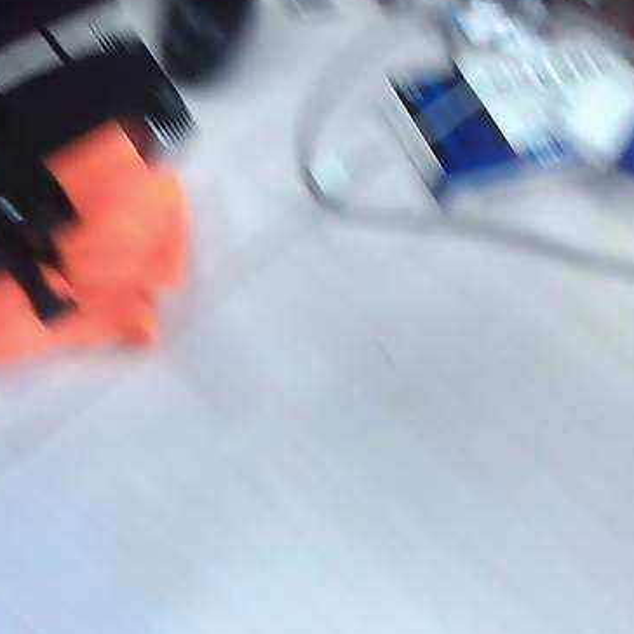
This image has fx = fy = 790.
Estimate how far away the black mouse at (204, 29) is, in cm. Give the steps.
Physical size ≈ 5.9 cm
Endpoints: (159, 26), (247, 33)
Size in pixels = sqrt((247 - 159)^2 + (33 - 26)^2) = 88 px
Distance from the camera = focal length * physical size / size in pixels = 790 * 5.9 / 88 = 53.0 cm
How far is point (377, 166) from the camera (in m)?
0.52
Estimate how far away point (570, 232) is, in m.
0.52
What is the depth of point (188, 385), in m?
0.43
